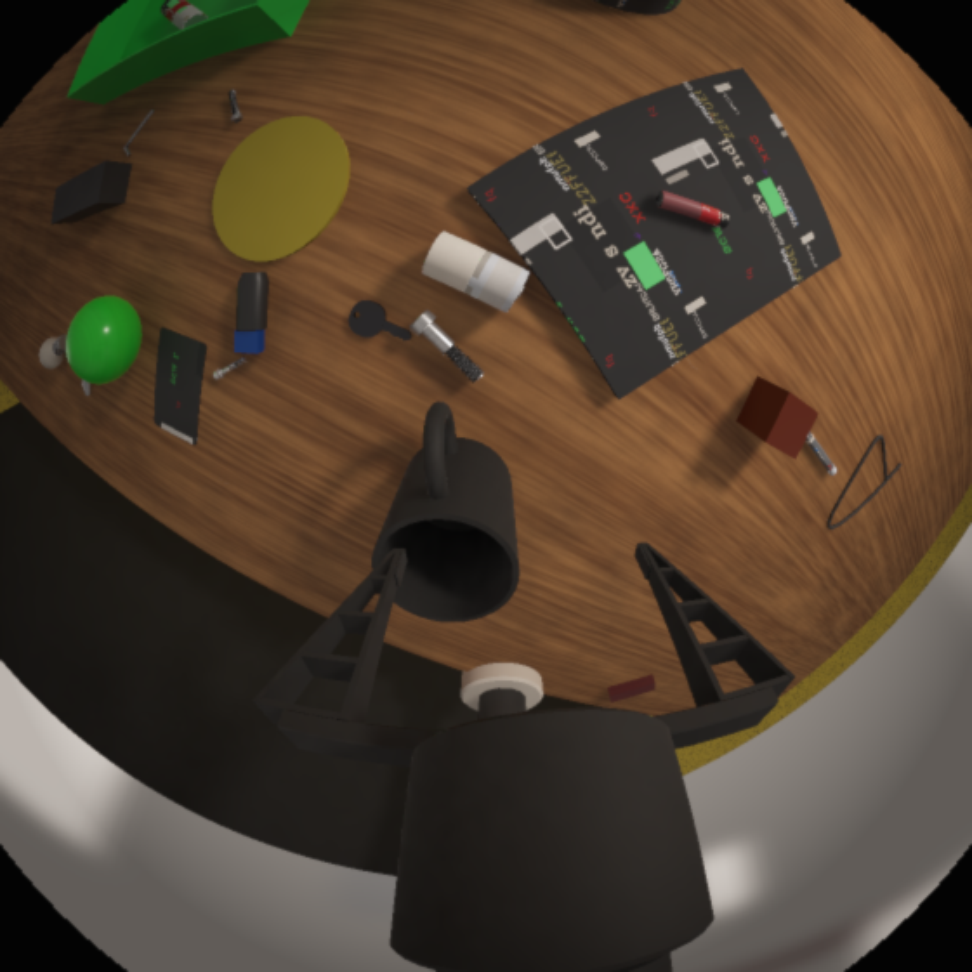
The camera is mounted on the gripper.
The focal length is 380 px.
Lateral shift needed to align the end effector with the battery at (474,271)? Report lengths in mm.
Left: 21mm.

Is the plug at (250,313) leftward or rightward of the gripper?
Left.

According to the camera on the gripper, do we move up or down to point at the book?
Up.

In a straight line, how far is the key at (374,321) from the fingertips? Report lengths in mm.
Roughly 155mm.

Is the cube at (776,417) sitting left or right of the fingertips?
Right.

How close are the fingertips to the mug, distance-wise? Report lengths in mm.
Roughly 116mm.

